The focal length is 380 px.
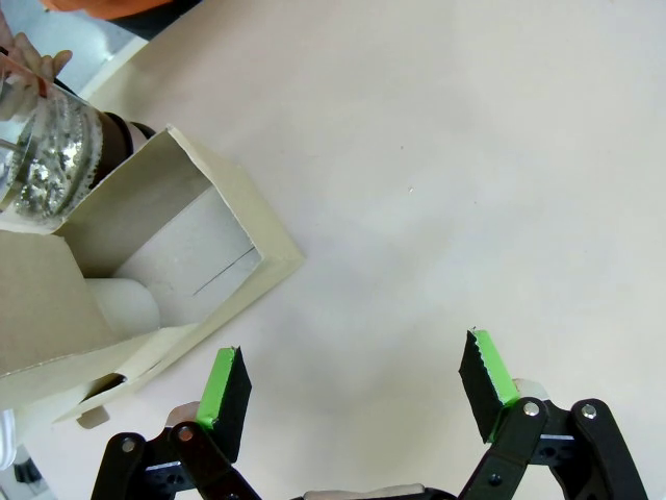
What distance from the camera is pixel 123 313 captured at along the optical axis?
8.32 inches

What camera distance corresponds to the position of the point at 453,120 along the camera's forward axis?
0.233 metres

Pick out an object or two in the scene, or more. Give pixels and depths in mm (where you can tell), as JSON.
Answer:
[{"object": "brown cardboard carrier", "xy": [157, 273], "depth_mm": 260}, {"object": "glass French press", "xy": [47, 156]}]

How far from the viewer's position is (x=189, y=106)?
0.863 feet

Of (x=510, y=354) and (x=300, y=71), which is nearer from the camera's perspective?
(x=510, y=354)

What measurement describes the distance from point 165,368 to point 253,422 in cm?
7.7

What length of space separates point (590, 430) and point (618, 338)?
191mm

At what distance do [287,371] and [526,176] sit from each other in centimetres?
20.5

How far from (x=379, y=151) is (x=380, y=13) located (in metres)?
0.116

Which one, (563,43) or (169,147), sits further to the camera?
(563,43)

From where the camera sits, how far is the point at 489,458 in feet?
0.233

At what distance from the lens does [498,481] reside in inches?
2.55

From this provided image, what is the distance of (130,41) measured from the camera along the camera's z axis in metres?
1.279

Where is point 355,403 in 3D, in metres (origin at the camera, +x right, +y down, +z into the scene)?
(0.015, 0.097, 0.234)

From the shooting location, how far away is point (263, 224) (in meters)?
0.202

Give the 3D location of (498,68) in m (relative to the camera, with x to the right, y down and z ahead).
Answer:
(0.119, -0.134, 0.230)

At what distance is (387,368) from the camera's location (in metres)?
0.232
